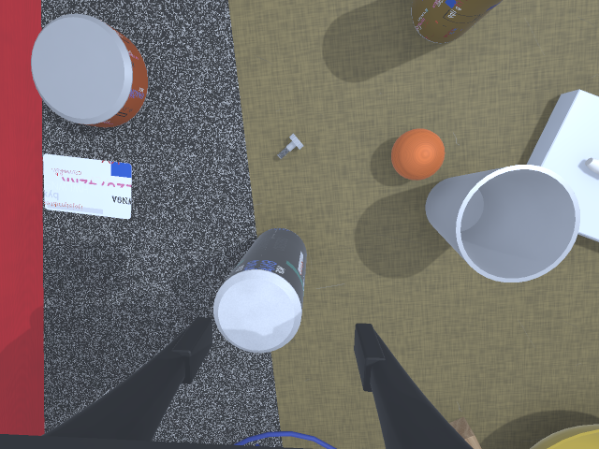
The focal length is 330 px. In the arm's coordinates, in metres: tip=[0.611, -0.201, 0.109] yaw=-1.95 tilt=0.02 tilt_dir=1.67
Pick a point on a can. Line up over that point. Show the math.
Can: at (264, 294)
Where the gripper would land: (289, 299)
Error right in the picture ≈ -0.015 m
Error up in the picture ≈ 0.002 m
Picture right, in the arm's axes = (cos(yaw), sin(yaw)) = (cos(-1.95), sin(-1.95)) = (-0.370, -0.929)
Picture up, in the arm's axes = (-sin(yaw), cos(yaw)) = (0.929, -0.370)
Move = error right × picture right + error up × picture up = -0.015 × (-0.370, -0.929) + 0.002 × (0.929, -0.370) = (0.007, 0.013) m
Target = tip + move = (0.611, -0.201) + (0.007, 0.013) = (0.618, -0.188) m
Distance to move = √(0.007² + 0.013²) = 0.015 m
Lined up already (within 0.02 m)? 0.015 < 0.02, so yes
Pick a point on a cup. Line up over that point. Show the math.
Cup: at (506, 220)
Where the gripper would land: (289, 299)
Error right in the picture ≈ 0.171 m
Error up in the picture ≈ 0.035 m
Picture right, in the arm's axes = (cos(yaw), sin(yaw)) = (cos(-1.95), sin(-1.95)) = (-0.370, -0.929)
Picture up, in the arm's axes = (-sin(yaw), cos(yaw)) = (0.929, -0.370)
Move = error right × picture right + error up × picture up = 0.171 × (-0.370, -0.929) + 0.035 × (0.929, -0.370) = (-0.031, -0.172) m
Target = tip + move = (0.611, -0.201) + (-0.031, -0.172) = (0.580, -0.373) m
Distance to move = √((-0.031)² + (-0.172)²) = 0.175 m
Lined up already (within 0.02 m)? 0.175 ≥ 0.02, so no
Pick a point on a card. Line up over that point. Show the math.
Card: at (87, 186)
Where the gripper would land: (289, 299)
Error right in the picture ≈ -0.206 m
Error up in the picture ≈ 0.048 m
Picture right, in the arm's axes = (cos(yaw), sin(yaw)) = (cos(-1.95), sin(-1.95)) = (-0.370, -0.929)
Picture up, in the arm's axes = (-sin(yaw), cos(yaw)) = (0.929, -0.370)
Move = error right × picture right + error up × picture up = -0.206 × (-0.370, -0.929) + 0.048 × (0.929, -0.370) = (0.121, 0.174) m
Target = tip + move = (0.611, -0.201) + (0.121, 0.174) = (0.732, -0.027) m
Distance to move = √(0.121² + 0.174²) = 0.212 m
Lined up already (within 0.02 m)? 0.212 ≥ 0.02, so no
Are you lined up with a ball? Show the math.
Ball: at (417, 154)
Where the gripper would land: (289, 299)
Error right in the picture ≈ 0.093 m
Error up in the picture ≈ 0.085 m
Picture right, in the arm's axes = (cos(yaw), sin(yaw)) = (cos(-1.95), sin(-1.95)) = (-0.370, -0.929)
Picture up, in the arm's axes = (-sin(yaw), cos(yaw)) = (0.929, -0.370)
Move = error right × picture right + error up × picture up = 0.093 × (-0.370, -0.929) + 0.085 × (0.929, -0.370) = (0.045, -0.118) m
Target = tip + move = (0.611, -0.201) + (0.045, -0.118) = (0.656, -0.319) m
Distance to move = √(0.045² + (-0.118)²) = 0.126 m
Lined up (within 0.02 m)? 0.126 ≥ 0.02, so no
